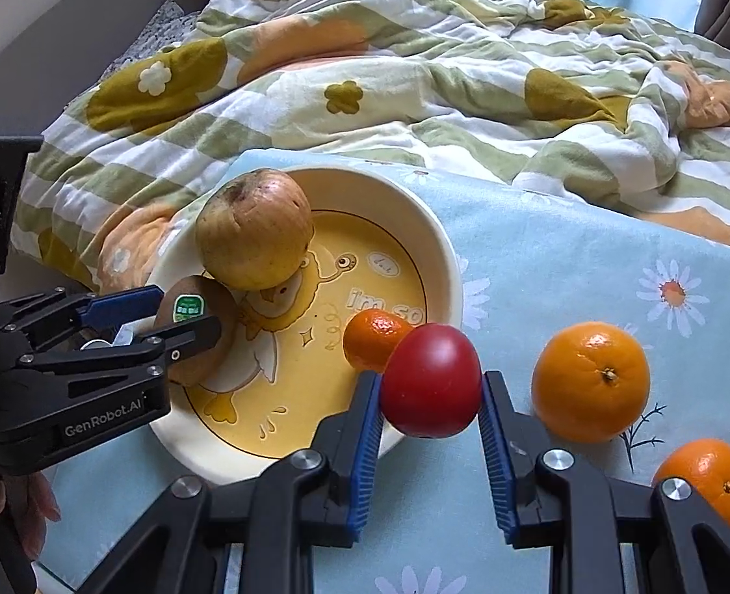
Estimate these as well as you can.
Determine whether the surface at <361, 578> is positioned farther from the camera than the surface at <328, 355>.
no
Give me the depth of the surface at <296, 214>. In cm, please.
21.5
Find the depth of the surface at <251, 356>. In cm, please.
23.2
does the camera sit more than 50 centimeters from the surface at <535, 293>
no
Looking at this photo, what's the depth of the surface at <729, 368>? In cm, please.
16.4
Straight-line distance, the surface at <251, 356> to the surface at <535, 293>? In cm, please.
17.2
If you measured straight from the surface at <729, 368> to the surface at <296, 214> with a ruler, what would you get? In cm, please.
27.6
